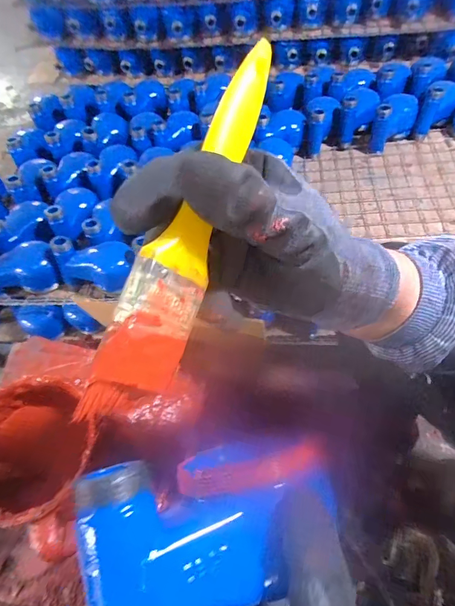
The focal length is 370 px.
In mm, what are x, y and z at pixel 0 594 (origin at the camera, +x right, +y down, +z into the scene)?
(-221, 286, 349)

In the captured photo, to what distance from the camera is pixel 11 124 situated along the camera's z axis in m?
1.409

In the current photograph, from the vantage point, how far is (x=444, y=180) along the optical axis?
77.9cm

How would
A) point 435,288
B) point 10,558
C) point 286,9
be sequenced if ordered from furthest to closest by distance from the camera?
point 286,9
point 10,558
point 435,288

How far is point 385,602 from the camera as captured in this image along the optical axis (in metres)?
0.545

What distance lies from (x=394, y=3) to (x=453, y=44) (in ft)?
0.607

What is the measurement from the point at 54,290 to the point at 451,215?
76.0 centimetres

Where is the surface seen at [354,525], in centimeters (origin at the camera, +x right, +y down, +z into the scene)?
(22.1, 38.8, 62.0)

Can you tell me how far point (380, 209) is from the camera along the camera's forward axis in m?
0.757

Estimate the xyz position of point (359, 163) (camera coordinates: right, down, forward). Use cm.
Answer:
(29.5, -30.8, 84.4)

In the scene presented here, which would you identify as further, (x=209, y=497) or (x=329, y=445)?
(x=329, y=445)

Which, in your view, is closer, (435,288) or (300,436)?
(435,288)

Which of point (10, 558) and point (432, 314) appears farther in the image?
point (10, 558)

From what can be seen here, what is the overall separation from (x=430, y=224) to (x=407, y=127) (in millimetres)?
251

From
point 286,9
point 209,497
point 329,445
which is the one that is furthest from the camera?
point 286,9

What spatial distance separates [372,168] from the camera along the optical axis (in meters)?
0.835

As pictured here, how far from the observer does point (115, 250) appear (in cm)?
68.4

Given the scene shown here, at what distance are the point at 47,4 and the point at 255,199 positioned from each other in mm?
1104

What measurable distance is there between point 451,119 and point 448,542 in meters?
0.808

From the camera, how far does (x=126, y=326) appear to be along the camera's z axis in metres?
0.143

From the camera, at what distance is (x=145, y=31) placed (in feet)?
3.193

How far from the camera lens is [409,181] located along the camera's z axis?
2.616 feet

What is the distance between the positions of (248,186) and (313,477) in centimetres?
15.2
